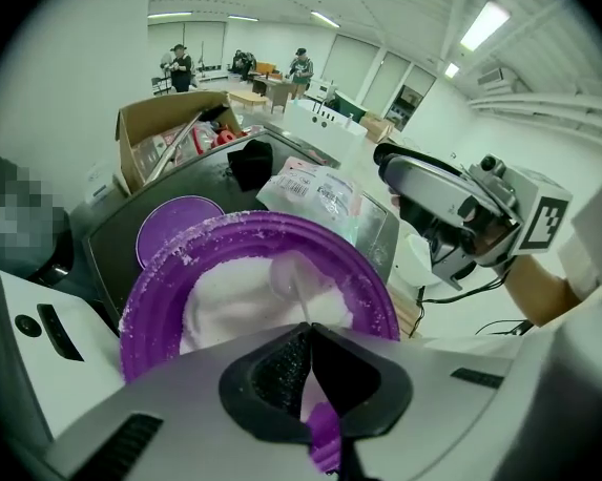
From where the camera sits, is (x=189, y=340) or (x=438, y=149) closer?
(x=189, y=340)

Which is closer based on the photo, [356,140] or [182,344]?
[182,344]

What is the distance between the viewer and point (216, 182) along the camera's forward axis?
32.3cm

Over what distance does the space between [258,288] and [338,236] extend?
8.4 centimetres

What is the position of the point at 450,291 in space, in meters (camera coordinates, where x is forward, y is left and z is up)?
(1.312, -1.652, -0.558)

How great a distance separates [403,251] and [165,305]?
198.4cm

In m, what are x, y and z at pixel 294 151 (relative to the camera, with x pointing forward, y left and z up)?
(0.458, 0.021, 0.275)

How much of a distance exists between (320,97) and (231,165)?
16.286 ft

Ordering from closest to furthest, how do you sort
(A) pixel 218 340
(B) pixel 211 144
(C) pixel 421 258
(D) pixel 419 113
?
(A) pixel 218 340 < (B) pixel 211 144 < (C) pixel 421 258 < (D) pixel 419 113

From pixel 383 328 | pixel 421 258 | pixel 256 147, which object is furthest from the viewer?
pixel 421 258

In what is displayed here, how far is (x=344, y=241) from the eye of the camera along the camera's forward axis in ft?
0.376

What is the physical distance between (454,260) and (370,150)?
4.247 metres

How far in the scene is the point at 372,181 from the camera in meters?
2.654

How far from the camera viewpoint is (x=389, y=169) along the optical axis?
0.336 feet

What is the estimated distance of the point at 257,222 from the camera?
0.112 meters

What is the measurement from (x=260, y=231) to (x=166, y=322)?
0.324ft

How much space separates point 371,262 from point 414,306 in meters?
1.823

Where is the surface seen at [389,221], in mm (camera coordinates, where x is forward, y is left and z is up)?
(408, -245, 56)

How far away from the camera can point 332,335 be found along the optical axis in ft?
0.297

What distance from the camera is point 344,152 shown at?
8.212ft

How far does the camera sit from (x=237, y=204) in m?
0.306

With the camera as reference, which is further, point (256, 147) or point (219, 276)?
point (256, 147)

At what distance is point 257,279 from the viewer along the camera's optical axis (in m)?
0.138
